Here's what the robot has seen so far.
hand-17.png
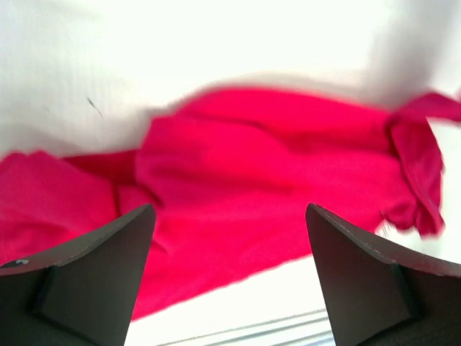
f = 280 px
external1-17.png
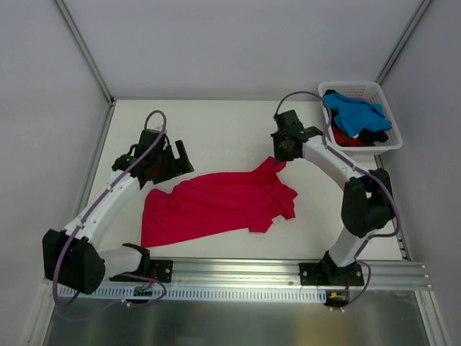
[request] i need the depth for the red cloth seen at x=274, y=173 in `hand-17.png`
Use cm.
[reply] 28.3
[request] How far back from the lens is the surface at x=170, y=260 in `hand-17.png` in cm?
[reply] 30.7
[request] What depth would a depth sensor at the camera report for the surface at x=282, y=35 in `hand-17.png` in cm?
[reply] 27.8
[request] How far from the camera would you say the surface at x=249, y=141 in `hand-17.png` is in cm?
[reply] 25.8
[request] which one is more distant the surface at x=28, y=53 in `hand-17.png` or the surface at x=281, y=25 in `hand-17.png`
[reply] surface at x=281, y=25 in `hand-17.png`
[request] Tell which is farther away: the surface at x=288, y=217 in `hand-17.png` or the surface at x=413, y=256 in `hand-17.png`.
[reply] surface at x=288, y=217 in `hand-17.png`
